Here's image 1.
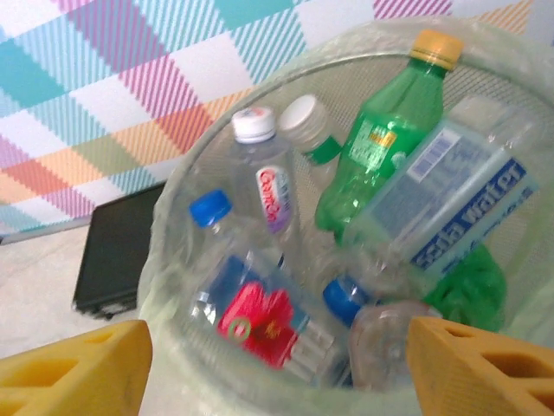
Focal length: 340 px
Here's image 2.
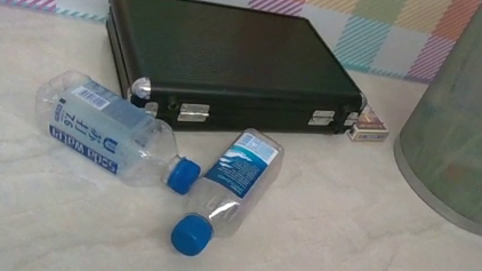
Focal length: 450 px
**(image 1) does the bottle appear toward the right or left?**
right

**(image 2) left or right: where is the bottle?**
left

